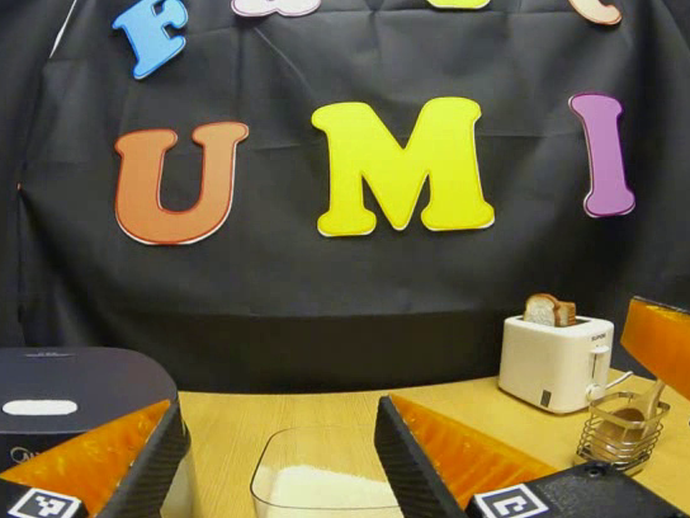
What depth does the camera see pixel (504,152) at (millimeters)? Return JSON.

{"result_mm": 702}

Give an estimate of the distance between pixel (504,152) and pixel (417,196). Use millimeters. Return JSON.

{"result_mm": 197}

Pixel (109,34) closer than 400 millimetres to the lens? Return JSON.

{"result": false}

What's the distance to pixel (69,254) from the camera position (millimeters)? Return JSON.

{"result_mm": 750}

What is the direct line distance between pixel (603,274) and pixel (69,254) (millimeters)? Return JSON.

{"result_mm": 1142}

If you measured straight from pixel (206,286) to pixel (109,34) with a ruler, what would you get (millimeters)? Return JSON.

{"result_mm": 839}

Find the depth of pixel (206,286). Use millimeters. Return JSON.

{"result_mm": 750}

